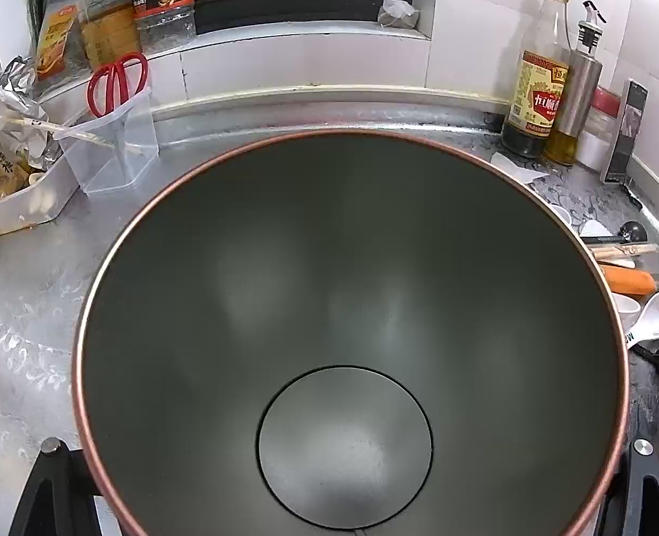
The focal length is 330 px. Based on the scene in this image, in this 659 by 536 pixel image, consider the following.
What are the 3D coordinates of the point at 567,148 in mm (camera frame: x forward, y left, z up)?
(340, -323, 167)

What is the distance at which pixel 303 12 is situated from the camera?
0.347 meters

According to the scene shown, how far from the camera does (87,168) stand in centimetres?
27.2

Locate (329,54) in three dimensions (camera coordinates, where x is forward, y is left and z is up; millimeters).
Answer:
(323, 3, 247)

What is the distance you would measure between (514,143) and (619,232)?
0.564 feet

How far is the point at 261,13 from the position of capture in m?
0.342

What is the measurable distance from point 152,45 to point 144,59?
0.104 ft

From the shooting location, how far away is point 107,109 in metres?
0.280

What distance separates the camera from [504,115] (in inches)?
14.72

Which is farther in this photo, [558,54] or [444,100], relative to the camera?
[444,100]

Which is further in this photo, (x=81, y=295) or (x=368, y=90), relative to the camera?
(x=368, y=90)

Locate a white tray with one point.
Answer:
(15, 214)

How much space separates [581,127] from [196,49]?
1.643 feet

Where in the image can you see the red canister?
(346, 338)

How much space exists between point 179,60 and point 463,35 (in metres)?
0.340

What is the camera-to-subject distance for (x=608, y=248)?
0.212 metres

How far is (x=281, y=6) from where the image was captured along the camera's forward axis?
33.9 centimetres

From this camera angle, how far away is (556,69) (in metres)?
0.256
